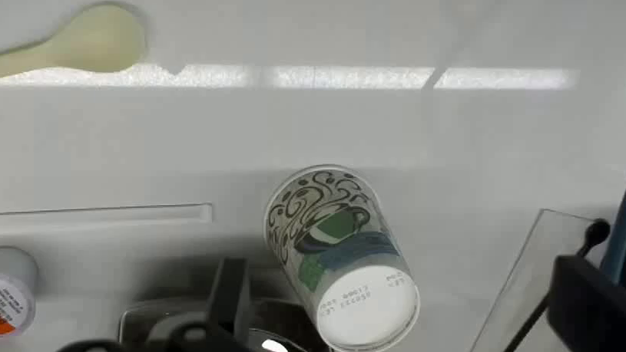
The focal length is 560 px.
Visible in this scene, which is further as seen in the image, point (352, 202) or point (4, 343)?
point (4, 343)

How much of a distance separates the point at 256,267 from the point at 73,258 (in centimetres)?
12.6

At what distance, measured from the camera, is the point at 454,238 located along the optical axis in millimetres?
436

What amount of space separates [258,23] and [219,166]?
0.311 feet

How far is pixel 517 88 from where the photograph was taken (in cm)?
39.9

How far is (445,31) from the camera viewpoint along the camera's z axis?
372 millimetres

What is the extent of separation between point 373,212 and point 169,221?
13.9 centimetres

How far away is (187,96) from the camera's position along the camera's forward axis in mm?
352

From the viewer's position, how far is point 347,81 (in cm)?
37.1

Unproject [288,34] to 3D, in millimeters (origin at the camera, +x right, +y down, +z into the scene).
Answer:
(-15, -86, 352)

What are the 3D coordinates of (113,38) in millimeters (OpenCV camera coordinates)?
(-115, -79, 326)

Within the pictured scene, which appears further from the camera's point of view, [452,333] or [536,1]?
[452,333]

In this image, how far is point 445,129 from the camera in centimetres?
39.9

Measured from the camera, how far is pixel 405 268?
0.313 metres

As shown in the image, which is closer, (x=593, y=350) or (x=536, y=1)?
(x=593, y=350)

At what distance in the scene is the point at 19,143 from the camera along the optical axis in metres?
0.340

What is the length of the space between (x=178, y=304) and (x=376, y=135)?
174mm

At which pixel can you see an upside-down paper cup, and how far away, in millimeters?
(339, 261), 307 millimeters
